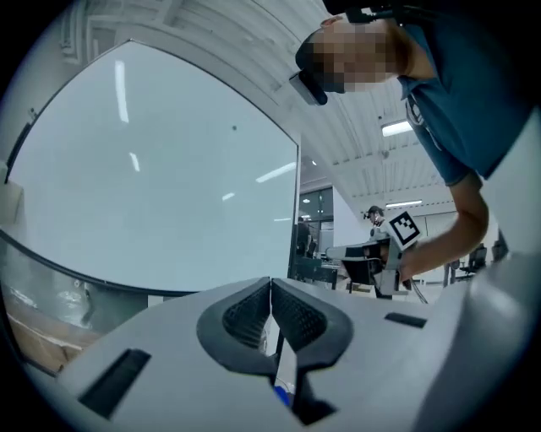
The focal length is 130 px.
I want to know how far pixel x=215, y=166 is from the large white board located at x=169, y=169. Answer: about 15.1 cm
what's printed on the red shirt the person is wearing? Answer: The shirt is blue, not red, and any print on it isn't clear enough to read.
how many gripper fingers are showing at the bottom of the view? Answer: There are two gripper fingers.
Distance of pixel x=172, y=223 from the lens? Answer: about 30.2 cm
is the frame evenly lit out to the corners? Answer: No, the corners are black.
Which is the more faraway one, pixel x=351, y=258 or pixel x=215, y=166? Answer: pixel x=215, y=166
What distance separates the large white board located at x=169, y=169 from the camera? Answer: about 29.9 cm
